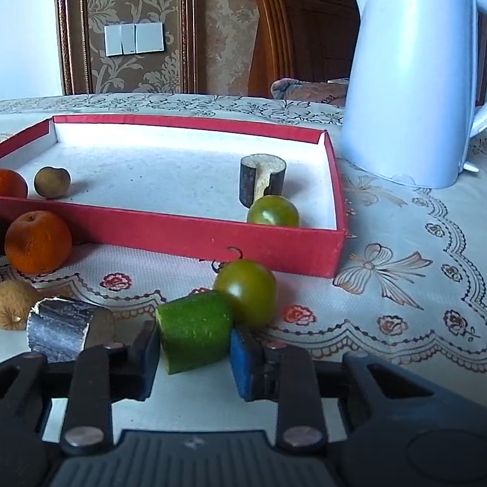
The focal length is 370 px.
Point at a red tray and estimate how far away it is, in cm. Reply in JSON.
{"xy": [147, 176], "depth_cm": 33.1}
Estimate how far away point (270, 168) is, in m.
0.262
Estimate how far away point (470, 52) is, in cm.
26.1
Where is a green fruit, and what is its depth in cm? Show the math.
Position in the image: (250, 284)
Edges: (229, 262), (270, 321)
Size in the image = √((270 − 229)² + (321 − 262)²) = 72 px
Physical size ≈ 3.4 cm
Distance = focal length × physical size / size in the image = 370 × 3.4 / 72 = 17.5 cm
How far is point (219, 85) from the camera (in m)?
1.193
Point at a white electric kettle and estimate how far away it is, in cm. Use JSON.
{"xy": [410, 118], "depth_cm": 30.6}
